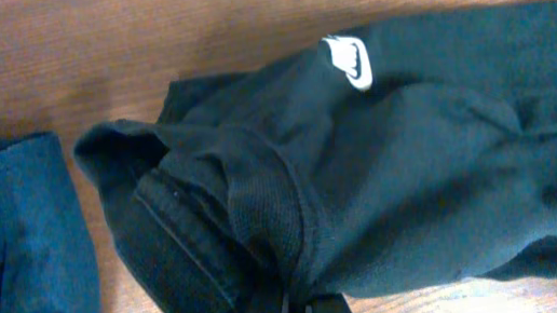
I want to know how far the spot at pixel x=506, y=176 is from the camera. [inches] Just the number. Answer: 8.3
how far away is the fabric located at x=386, y=168 from the camera in this shot
[inches] Just the number. Answer: 7.1
What's the range from the camera to the spot at pixel x=209, y=60 (inches)? Just the number. Answer: 9.4
Looking at this photo, is the spot at pixel x=541, y=36 or the spot at pixel x=253, y=202 farther from where the picture was taken? Answer: spot at pixel x=541, y=36
What is the depth value of the spot at pixel x=126, y=65 (inches)? Just the number. Answer: 9.4
